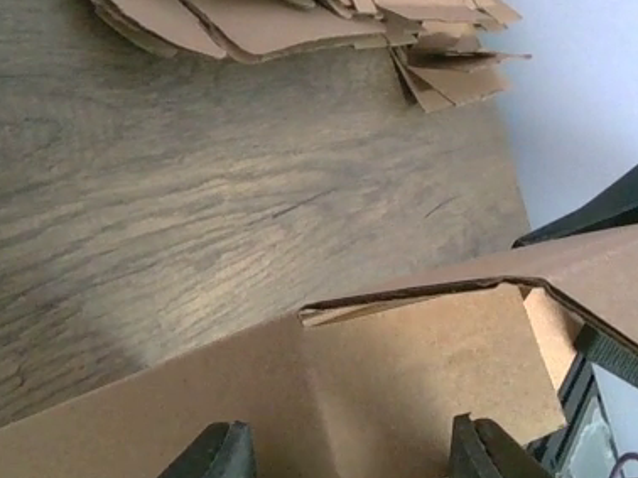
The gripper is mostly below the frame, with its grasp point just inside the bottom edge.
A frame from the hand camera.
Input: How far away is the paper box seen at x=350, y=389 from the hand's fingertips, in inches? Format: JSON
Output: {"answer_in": 0.5}
